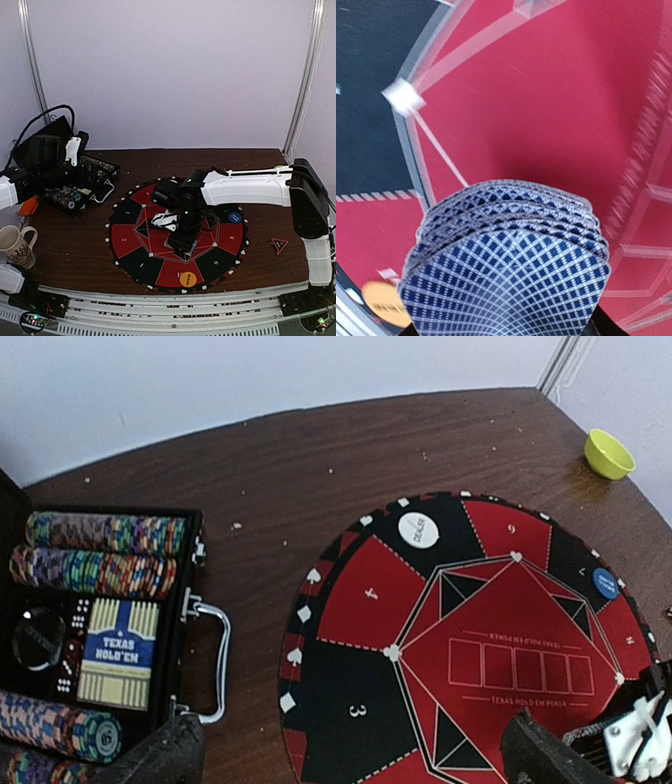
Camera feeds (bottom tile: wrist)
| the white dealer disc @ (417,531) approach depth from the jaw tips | 13 in |
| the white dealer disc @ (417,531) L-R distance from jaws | right: 3 in |
